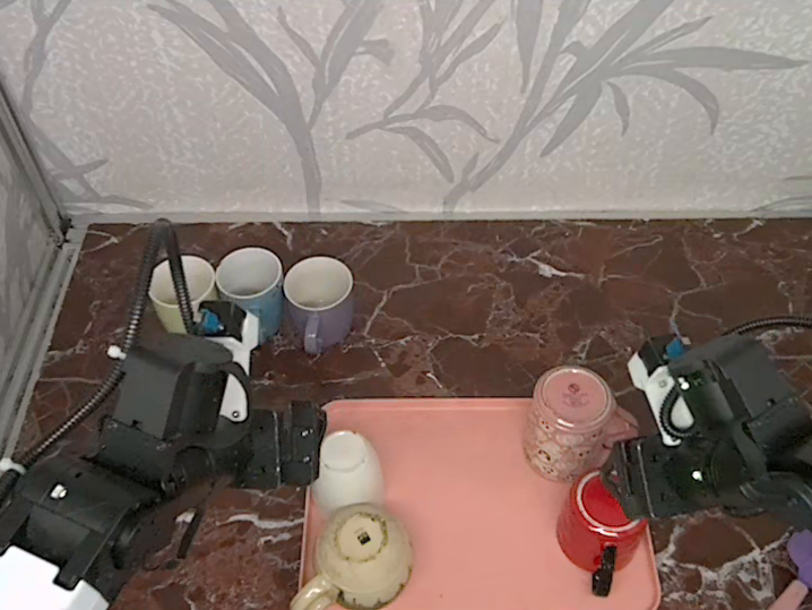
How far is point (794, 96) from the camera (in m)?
1.133
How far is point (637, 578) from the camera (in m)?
0.890
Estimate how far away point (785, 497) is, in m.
0.534
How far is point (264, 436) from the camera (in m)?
0.645
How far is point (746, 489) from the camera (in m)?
0.561
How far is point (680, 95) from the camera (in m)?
1.132
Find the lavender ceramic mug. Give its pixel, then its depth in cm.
(321, 290), 108.1 cm
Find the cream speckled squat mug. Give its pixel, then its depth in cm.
(365, 557), 81.6 cm
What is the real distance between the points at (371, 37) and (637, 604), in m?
0.737
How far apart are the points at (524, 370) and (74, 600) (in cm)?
70.2
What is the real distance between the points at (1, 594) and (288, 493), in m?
0.515
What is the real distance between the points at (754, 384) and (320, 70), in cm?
72.2
